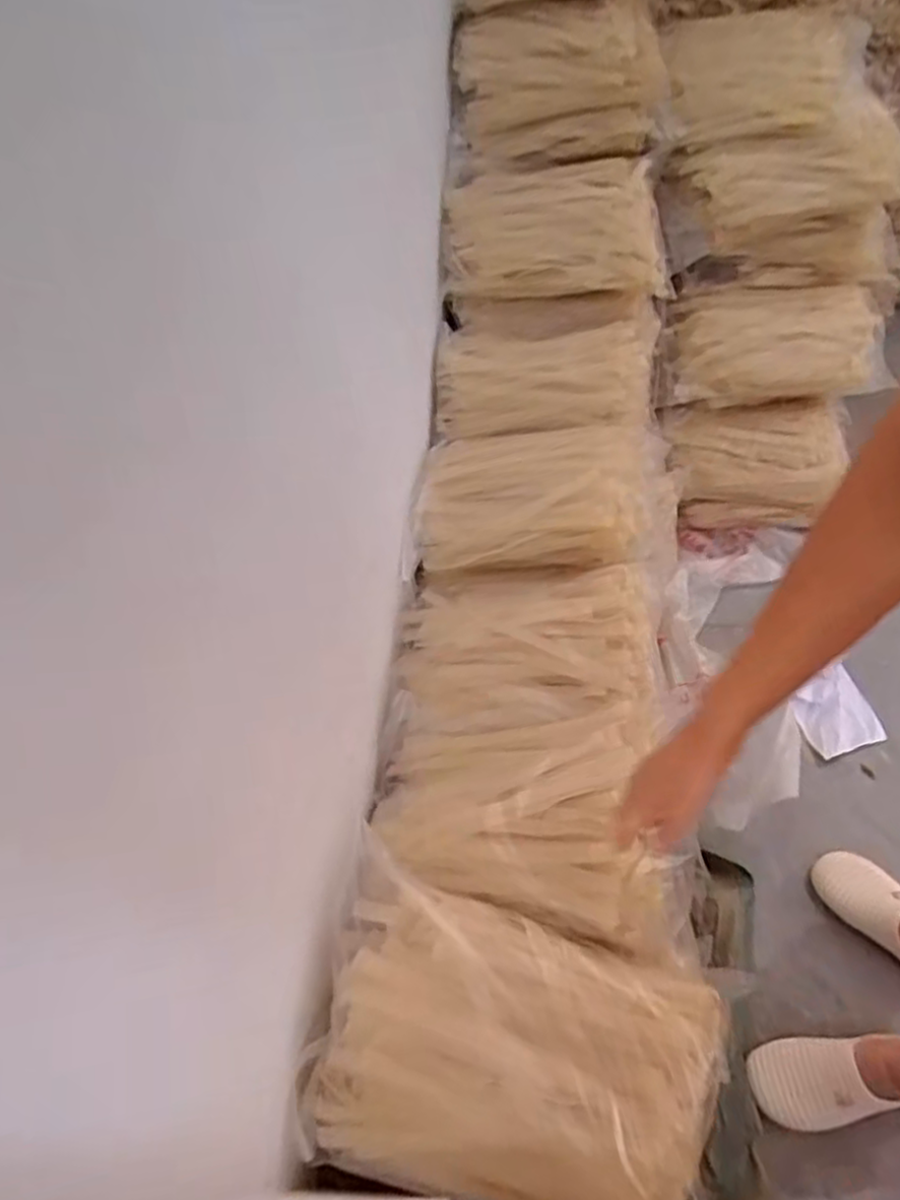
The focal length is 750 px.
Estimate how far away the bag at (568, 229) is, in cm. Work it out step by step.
Opposite edges: (443, 233), (658, 226)
Physical size ≈ 36.9 cm
Size in pixels = √((658 - 443)² + (233 - 226)²) = 215 px
Depth = focal length × physical size / size in pixels = 750 × 36.9 / 215 = 128.7 cm
